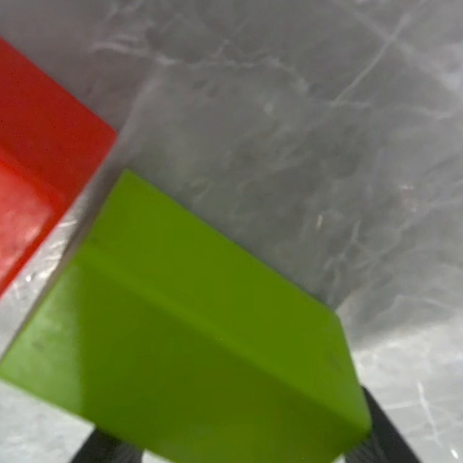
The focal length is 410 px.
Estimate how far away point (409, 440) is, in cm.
12.0
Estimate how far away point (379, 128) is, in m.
0.085
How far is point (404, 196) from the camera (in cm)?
9.1
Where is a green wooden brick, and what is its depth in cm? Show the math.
Pixel: (171, 342)
Edges: (61, 272), (339, 454)
Size in the image = sqrt((339 - 61)**2 + (454 - 272)**2) = 332 px
Real size ~ 5.8 cm
Depth = focal length * real size / size in the image = 410 * 5.8 / 332 = 7.2 cm
